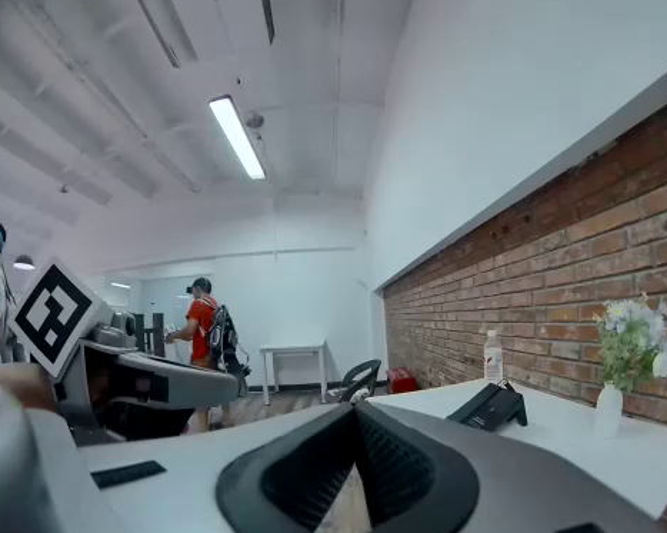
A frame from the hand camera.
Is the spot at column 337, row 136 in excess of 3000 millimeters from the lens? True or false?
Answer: False
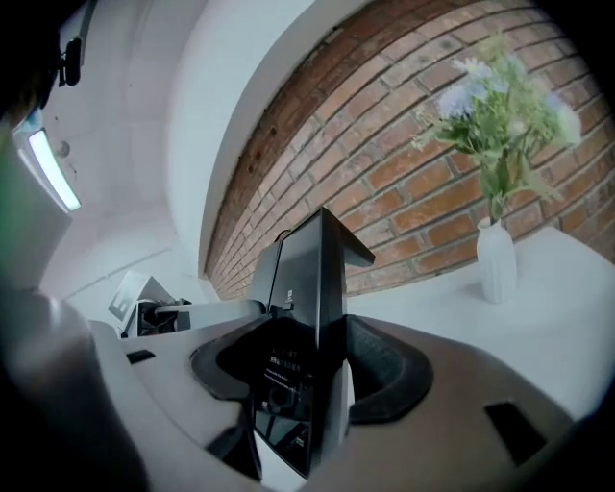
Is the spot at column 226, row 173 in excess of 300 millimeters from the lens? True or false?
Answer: True
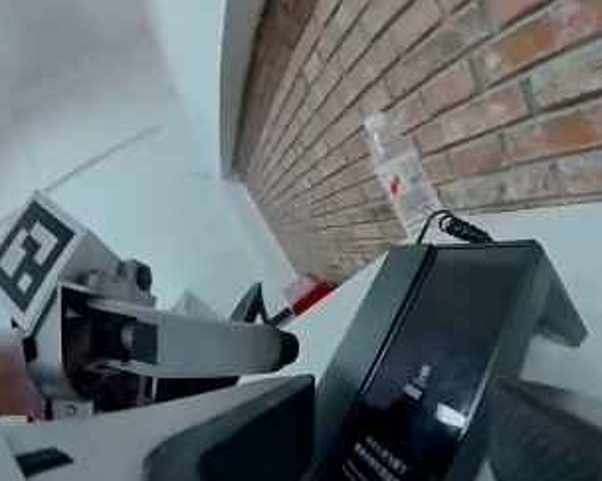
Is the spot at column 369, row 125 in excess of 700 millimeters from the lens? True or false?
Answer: False
